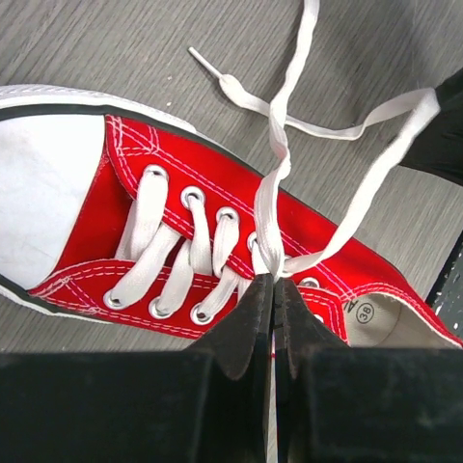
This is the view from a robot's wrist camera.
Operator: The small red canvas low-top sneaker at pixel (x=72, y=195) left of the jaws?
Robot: yes
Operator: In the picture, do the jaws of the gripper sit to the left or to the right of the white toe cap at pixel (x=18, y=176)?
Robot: right
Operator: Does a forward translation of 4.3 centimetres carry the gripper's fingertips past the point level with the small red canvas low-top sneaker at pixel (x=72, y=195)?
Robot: yes
